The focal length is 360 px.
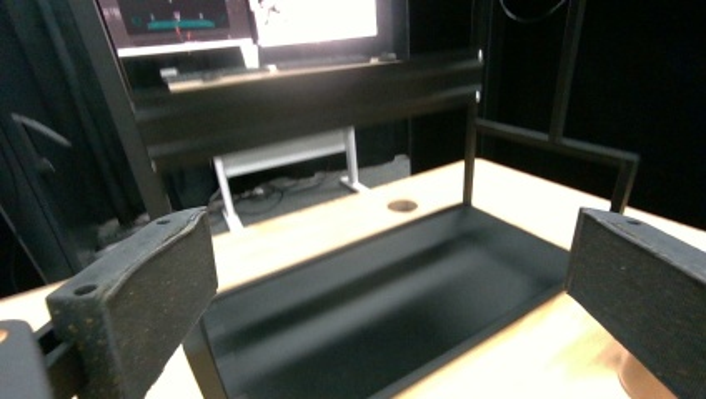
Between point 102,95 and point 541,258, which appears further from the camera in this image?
point 102,95

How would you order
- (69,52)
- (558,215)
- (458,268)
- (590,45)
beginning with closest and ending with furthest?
(458,268) < (558,215) < (590,45) < (69,52)

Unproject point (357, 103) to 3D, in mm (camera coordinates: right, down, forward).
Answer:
(4, -91, 341)

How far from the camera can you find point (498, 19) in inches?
53.77

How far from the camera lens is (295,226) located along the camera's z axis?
518 millimetres

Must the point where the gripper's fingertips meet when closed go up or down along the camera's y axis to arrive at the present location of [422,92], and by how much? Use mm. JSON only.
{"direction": "up", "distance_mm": 120}

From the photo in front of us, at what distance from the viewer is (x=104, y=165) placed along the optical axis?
1.883 meters

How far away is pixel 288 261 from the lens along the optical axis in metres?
0.442

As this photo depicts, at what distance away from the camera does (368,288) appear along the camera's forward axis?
36.5cm

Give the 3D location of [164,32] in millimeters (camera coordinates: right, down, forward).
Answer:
(-875, -779, 1663)

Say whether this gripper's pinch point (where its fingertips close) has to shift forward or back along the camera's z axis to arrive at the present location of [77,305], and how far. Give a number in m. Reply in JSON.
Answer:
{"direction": "back", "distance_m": 0.060}

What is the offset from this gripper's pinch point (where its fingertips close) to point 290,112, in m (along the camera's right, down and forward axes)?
(-0.063, -0.083, 0.198)

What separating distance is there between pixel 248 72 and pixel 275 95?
1.548 m

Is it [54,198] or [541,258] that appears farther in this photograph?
[54,198]

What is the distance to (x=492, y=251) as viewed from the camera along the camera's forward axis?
1.341 ft

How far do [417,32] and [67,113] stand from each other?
1718 millimetres

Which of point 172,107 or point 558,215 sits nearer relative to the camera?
point 172,107

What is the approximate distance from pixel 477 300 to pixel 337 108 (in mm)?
221

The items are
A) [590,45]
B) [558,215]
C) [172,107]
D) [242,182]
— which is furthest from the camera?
[242,182]

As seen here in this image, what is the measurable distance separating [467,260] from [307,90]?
0.805 ft

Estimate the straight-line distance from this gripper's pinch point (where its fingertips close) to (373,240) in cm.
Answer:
33.4

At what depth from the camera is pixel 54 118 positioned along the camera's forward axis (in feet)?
5.553

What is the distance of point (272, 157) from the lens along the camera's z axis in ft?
6.011

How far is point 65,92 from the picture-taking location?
1.718 metres

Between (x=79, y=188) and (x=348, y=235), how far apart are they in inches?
74.46

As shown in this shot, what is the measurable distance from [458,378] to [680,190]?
117.3cm

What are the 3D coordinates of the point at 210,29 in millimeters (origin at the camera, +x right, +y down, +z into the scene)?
(-699, -842, 1767)
